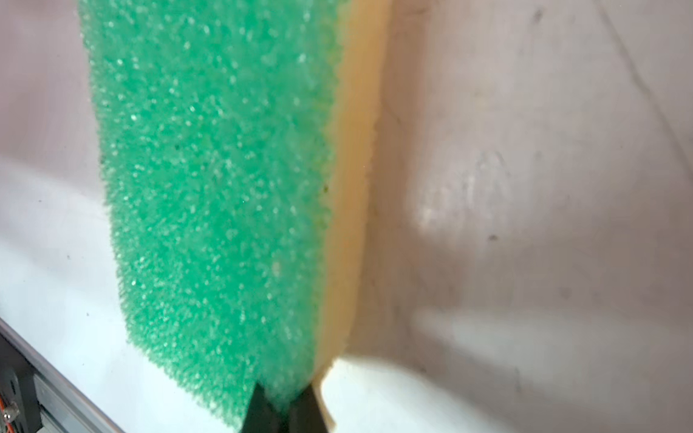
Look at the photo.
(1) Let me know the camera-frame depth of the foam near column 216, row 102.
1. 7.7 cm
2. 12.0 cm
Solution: 1
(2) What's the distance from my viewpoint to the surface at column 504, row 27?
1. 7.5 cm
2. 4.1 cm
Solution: 1
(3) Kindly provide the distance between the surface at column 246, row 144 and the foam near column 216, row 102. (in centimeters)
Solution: 1.0 cm.
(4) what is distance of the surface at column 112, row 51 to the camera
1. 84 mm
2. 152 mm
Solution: 1
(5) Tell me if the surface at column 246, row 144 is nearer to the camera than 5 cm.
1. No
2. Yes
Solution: 1
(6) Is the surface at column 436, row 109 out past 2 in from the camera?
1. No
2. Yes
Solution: 2
